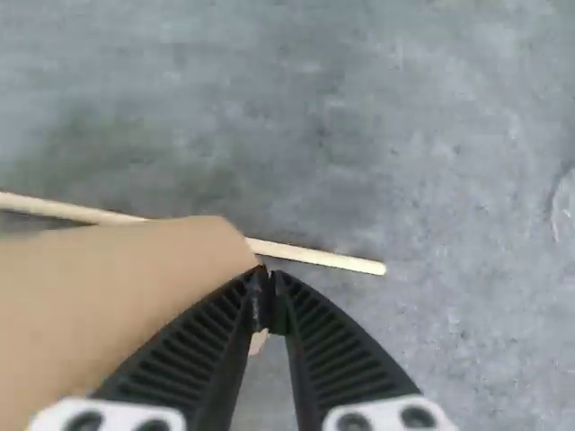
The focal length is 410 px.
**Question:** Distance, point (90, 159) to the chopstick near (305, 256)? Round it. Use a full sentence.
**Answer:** Point (90, 159) and the chopstick near (305, 256) are 9 centimeters apart.

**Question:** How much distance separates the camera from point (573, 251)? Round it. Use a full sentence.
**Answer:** The image puts point (573, 251) at a depth of 19 centimeters.

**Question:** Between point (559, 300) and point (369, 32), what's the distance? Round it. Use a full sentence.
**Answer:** A straight line from point (559, 300) to point (369, 32) would be 15 centimeters long.

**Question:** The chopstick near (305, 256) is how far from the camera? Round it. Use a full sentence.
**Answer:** Relative to the camera, the chopstick near (305, 256) sits at a depth of 16 centimeters.

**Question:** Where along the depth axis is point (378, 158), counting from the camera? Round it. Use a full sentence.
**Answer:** Judging by eye, point (378, 158) is 17 centimeters from the camera.

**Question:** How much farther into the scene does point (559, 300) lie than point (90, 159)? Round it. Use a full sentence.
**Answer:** The camera's distance to point (559, 300) is greater than its distance to point (90, 159) by 4 centimeters.

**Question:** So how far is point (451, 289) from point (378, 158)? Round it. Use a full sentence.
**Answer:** A straight line from point (451, 289) to point (378, 158) would be 7 centimeters long.

